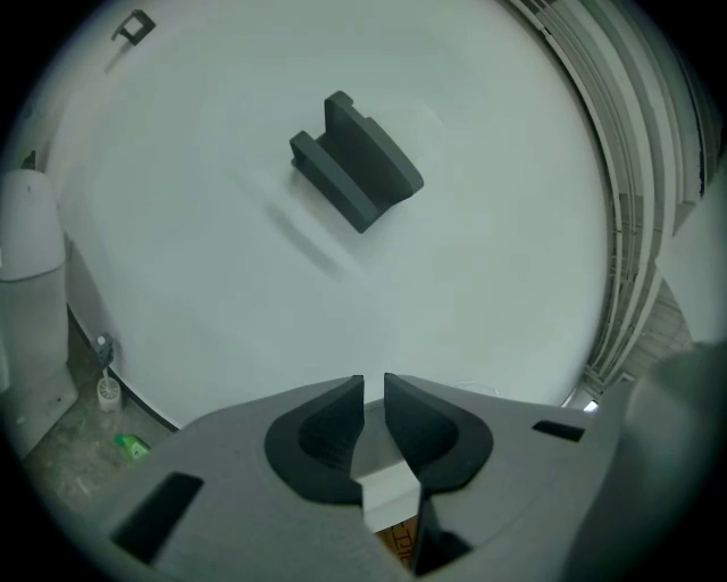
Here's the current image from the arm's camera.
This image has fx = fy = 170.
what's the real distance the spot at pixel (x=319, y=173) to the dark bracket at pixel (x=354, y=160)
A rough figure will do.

Around 0.06 meters

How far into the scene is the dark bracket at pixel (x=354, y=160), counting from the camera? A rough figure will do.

Around 0.21 meters

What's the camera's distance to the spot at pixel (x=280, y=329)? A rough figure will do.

Around 0.30 meters

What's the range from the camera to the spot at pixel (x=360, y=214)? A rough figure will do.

Around 0.21 meters

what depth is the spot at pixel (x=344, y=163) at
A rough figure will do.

Around 0.22 meters

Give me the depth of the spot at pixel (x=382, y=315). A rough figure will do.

Around 0.34 meters

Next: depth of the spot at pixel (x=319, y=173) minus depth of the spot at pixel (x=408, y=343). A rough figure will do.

Around -0.19 meters

